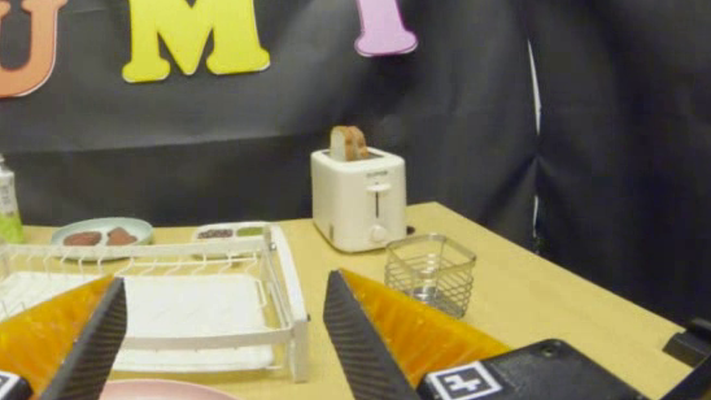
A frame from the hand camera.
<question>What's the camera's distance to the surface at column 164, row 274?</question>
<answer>0.559m.</answer>
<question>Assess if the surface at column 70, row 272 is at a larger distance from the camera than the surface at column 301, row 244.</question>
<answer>No.</answer>
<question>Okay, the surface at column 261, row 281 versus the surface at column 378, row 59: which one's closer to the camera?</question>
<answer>The surface at column 261, row 281.</answer>
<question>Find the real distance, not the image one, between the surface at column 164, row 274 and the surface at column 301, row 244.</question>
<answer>0.260m.</answer>
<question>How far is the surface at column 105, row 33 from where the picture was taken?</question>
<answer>0.756m.</answer>
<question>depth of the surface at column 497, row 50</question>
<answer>1.035m.</answer>
